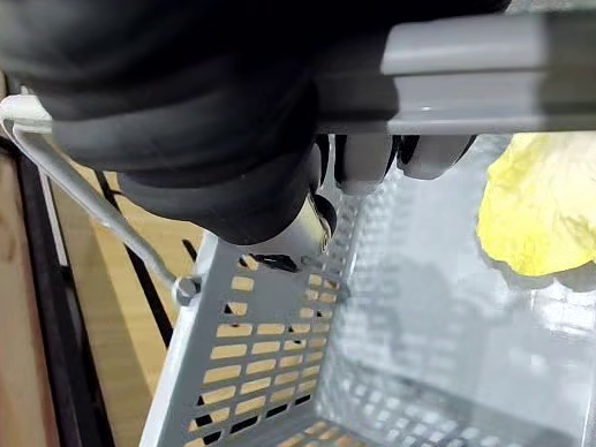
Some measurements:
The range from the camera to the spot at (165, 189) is 6.5cm.
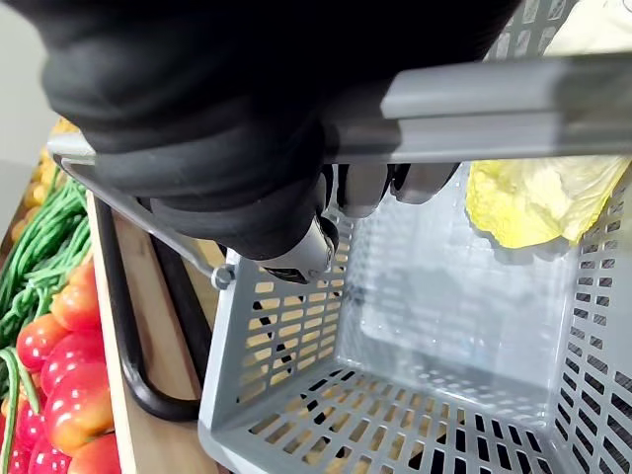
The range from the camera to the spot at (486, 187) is 27.3cm.
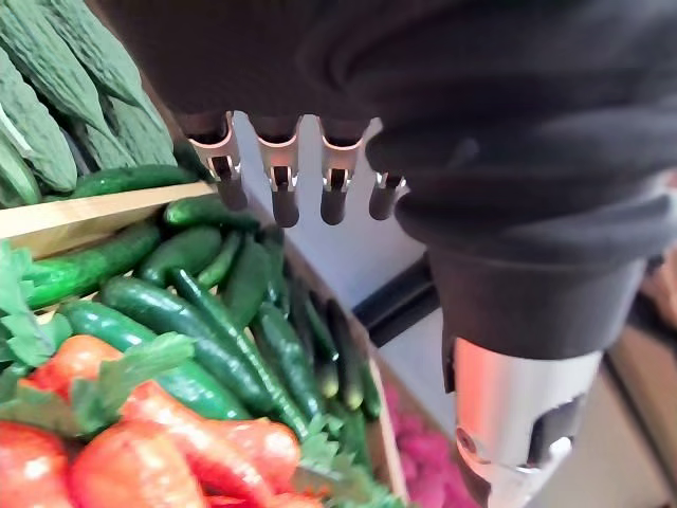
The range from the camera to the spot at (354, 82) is 6.2cm.
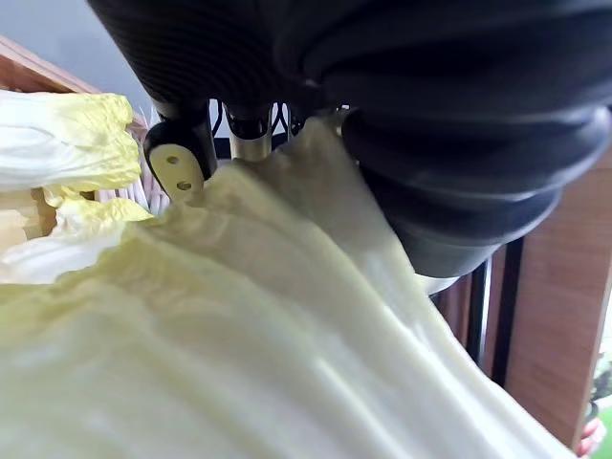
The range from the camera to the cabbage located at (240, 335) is 6.5cm.
